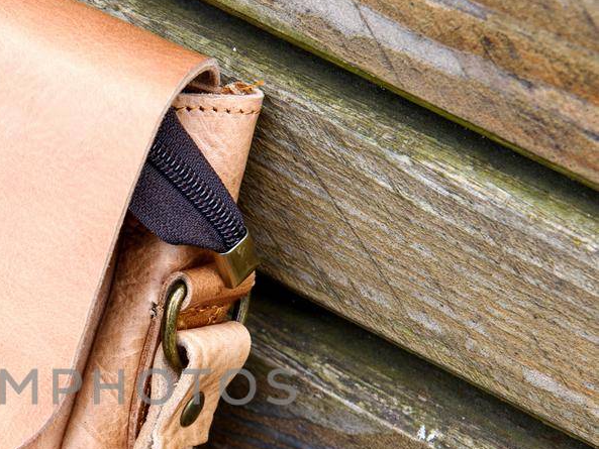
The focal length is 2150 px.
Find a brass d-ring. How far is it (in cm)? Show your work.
Position in the image: (173, 322)
Opposite edges: (162, 340), (248, 293)
Apparent size = √((248 − 162)² + (340 − 293)²) = 98 px
Actual size ≈ 2.4 cm
Distance from the camera = focal length × actual size ÷ apparent size = 2150 × 2.4 ÷ 98 = 52.7 cm
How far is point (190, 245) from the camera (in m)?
0.516
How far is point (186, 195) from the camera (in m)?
0.510
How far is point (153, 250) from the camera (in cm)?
52.6
